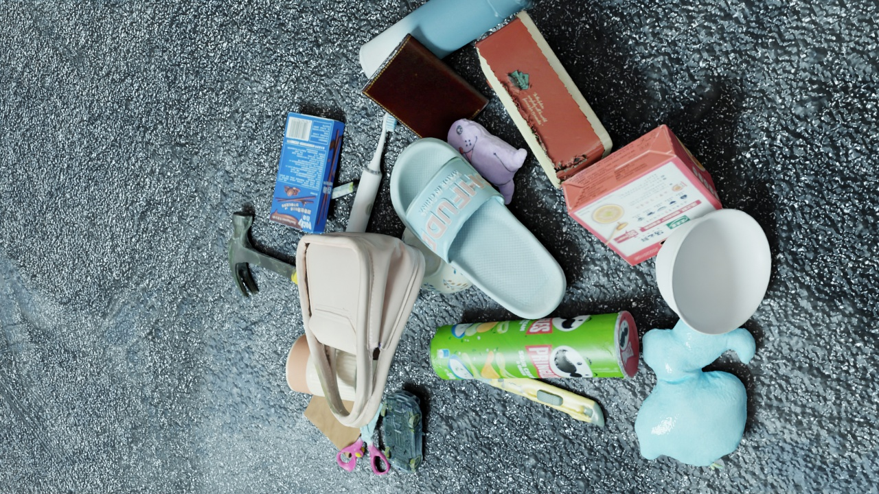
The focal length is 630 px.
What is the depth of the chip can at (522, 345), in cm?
72.2
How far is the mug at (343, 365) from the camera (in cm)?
87.7
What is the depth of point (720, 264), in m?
0.576
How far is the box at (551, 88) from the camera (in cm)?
65.7
